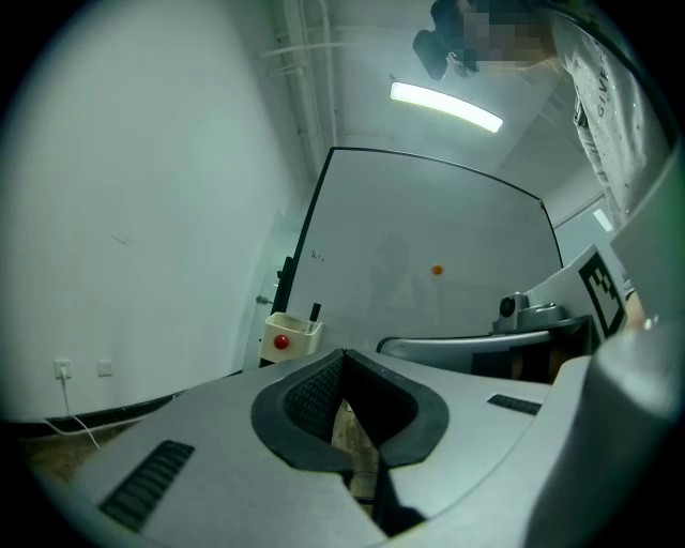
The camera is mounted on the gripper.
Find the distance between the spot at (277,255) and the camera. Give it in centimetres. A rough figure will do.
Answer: 241
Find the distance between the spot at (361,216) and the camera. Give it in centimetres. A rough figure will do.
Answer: 55
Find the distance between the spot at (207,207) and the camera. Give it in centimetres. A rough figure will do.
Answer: 106
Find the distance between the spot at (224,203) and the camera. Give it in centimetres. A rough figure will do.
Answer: 124
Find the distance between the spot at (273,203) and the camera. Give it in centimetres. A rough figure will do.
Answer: 206
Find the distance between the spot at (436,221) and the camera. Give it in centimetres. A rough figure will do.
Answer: 54
